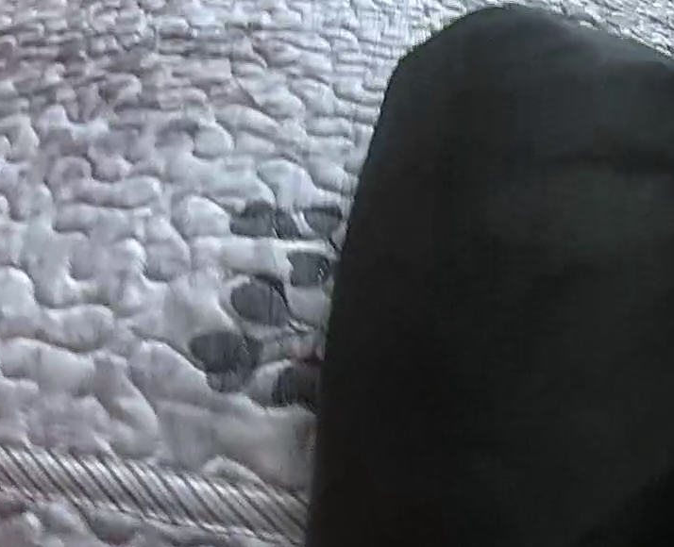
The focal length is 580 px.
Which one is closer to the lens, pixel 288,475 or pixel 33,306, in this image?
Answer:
pixel 288,475
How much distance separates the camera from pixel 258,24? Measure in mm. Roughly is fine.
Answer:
331
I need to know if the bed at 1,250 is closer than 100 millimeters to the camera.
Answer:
No.
